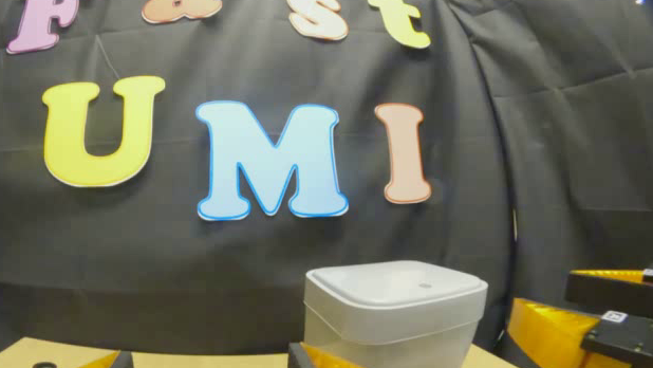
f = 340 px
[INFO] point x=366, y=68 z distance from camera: 39 in
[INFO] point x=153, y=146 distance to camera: 29 in
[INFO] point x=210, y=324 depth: 28 in
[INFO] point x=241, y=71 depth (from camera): 33 in
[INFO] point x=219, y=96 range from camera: 32 in
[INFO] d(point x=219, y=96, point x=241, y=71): 4 in
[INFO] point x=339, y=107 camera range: 37 in
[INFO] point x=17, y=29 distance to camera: 25 in
